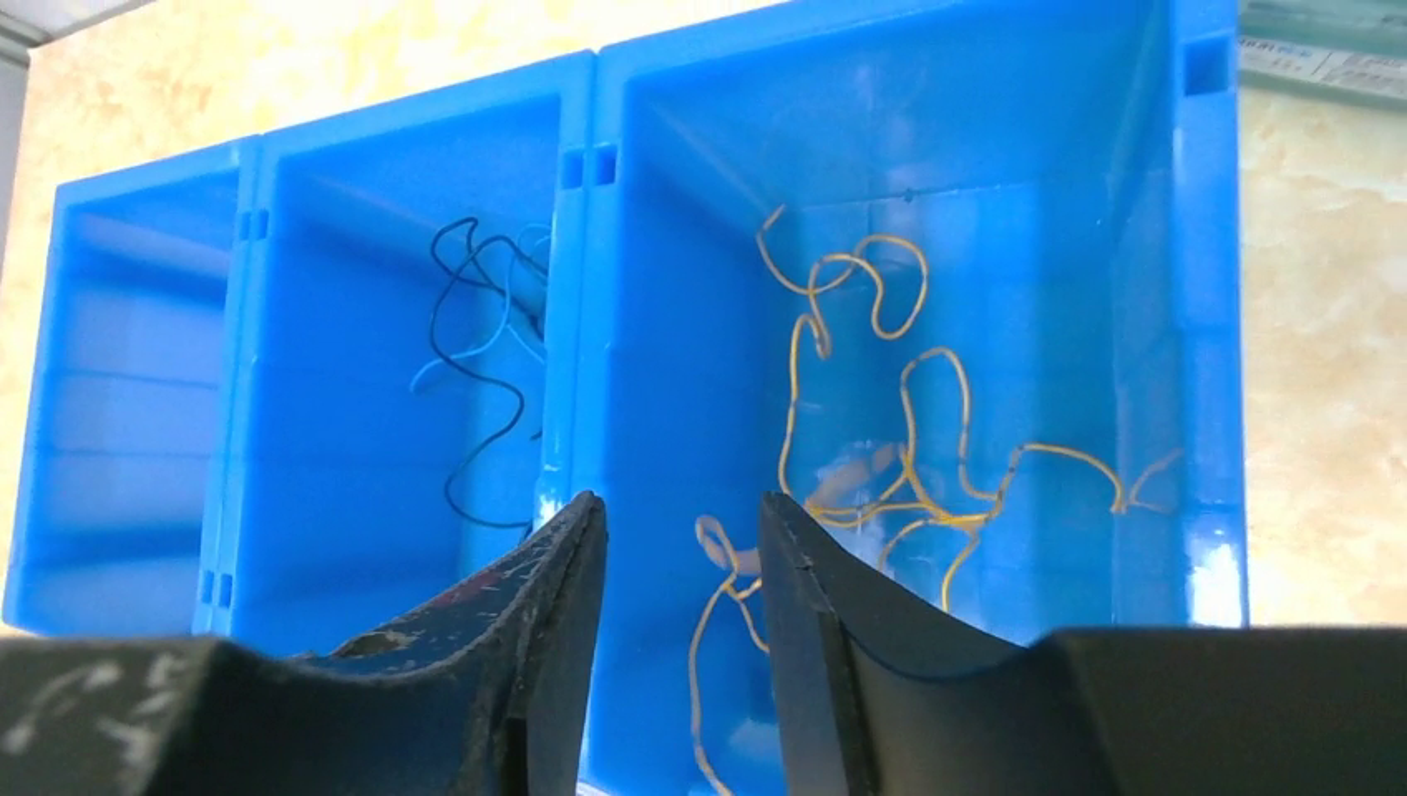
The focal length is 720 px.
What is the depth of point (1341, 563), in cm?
21.0
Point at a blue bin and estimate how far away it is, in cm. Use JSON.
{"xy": [1004, 131], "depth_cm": 21.6}
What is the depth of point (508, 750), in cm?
7.0
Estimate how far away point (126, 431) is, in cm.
35.2
